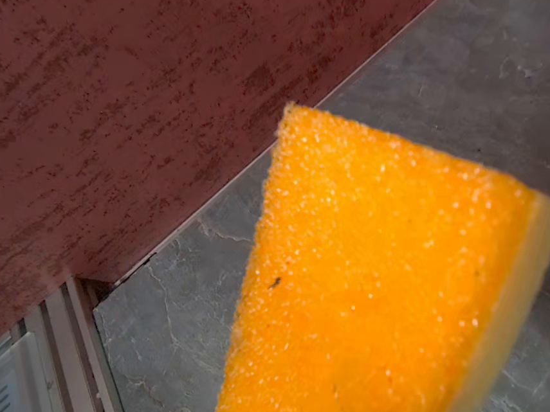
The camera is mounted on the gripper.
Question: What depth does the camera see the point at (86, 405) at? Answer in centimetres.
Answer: The camera is 47.3 cm from the point at (86, 405).

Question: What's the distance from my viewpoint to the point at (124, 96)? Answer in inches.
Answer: Somewhere near 19.2 in.

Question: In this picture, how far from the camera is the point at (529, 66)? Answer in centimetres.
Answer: The depth is 40.5 cm.

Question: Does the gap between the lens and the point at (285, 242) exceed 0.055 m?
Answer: yes

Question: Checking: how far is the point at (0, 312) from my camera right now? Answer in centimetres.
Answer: The depth is 56.7 cm.

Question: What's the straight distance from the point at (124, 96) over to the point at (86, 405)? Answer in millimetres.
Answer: Straight line: 289 mm.

